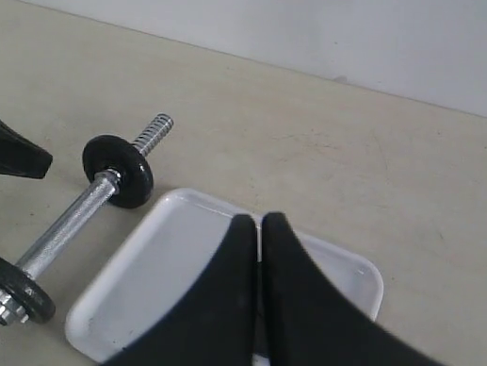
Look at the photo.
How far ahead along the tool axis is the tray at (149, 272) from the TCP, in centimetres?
30.2 cm
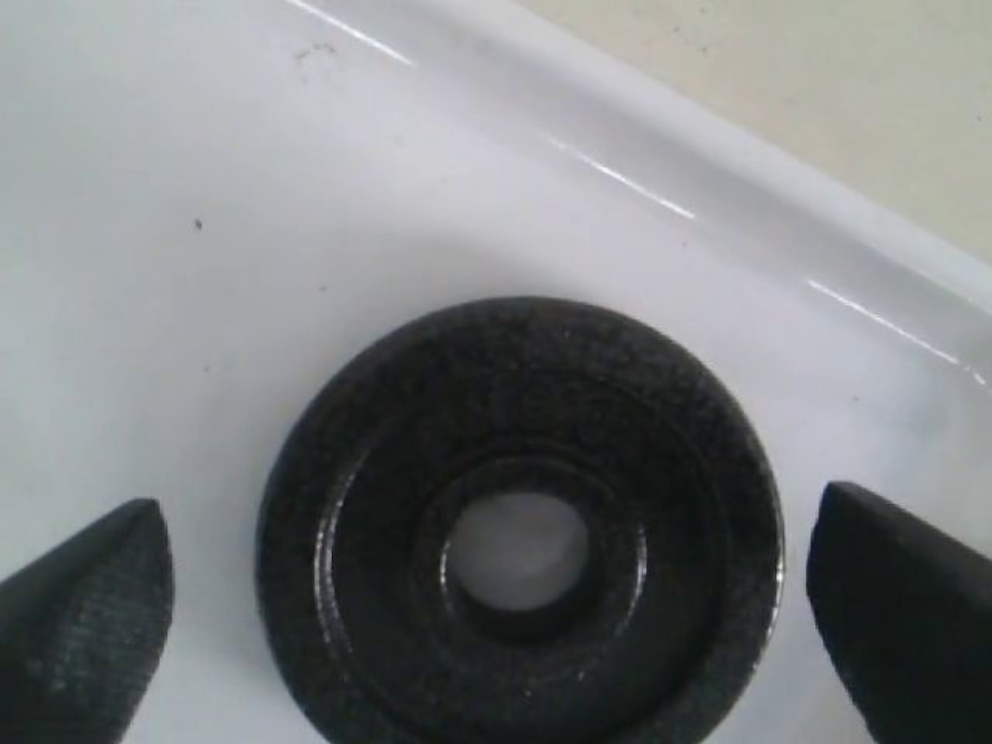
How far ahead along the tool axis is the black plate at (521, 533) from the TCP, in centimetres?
2.3 cm
